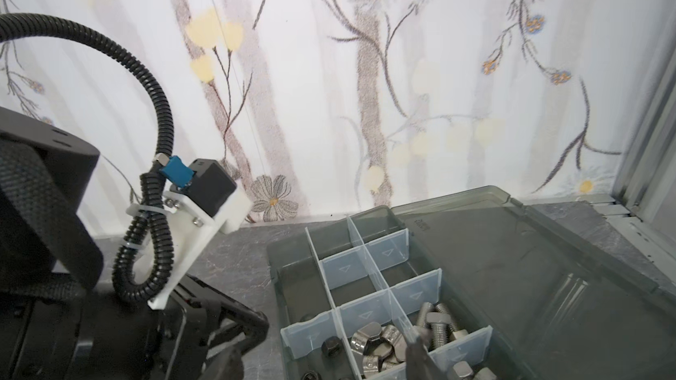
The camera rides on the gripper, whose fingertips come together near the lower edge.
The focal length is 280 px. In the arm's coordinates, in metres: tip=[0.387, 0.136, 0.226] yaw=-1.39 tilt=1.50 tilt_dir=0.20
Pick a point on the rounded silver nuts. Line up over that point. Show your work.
Rounded silver nuts: at (367, 338)
Going straight down, the gripper lands: below the image
Gap right in the image ≈ 0.015 m
Gap up in the image ≈ 0.134 m
Image right, in the arm's axes = (cos(yaw), sin(yaw)) = (cos(-1.39), sin(-1.39)) = (0.180, -0.984)
Image up, in the arm's axes = (-sin(yaw), cos(yaw)) = (0.984, 0.180)
Move = gap right · image right + gap up · image up = 0.015 · (0.180, -0.984) + 0.134 · (0.984, 0.180) = (0.135, 0.009) m
New position = tip + move = (0.387, 0.136) + (0.135, 0.009) = (0.522, 0.145) m
Distance to move = √(0.135² + 0.009²) = 0.135 m
Lined up before moving (within 0.02 m)? 0.135 ≥ 0.02, so no
